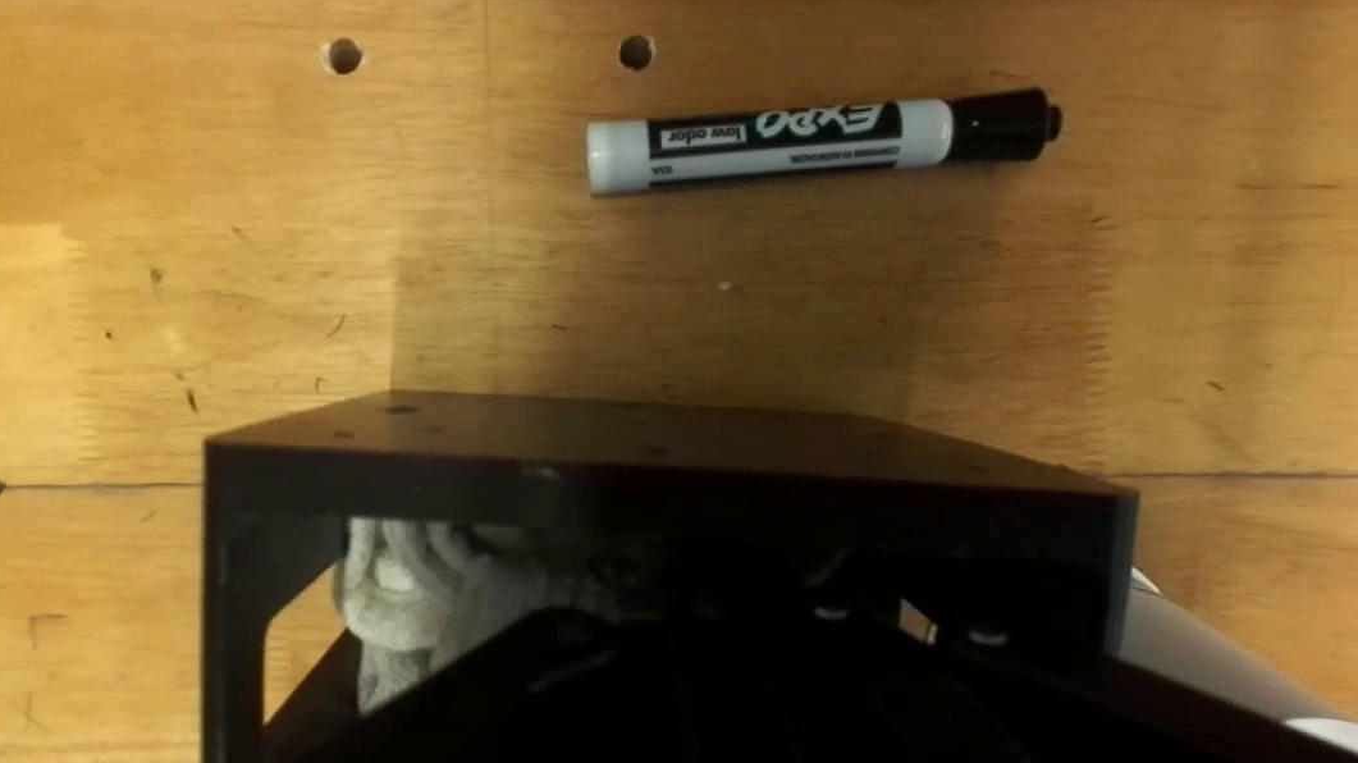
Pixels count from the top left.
Based on the photo, the length of the marker near (911, 132) is estimated at 11.8cm.
Edge to edge, the marker near (911, 132) spans 1.5cm.
The marker near (911, 132) has a depth from the camera of 23.3cm.
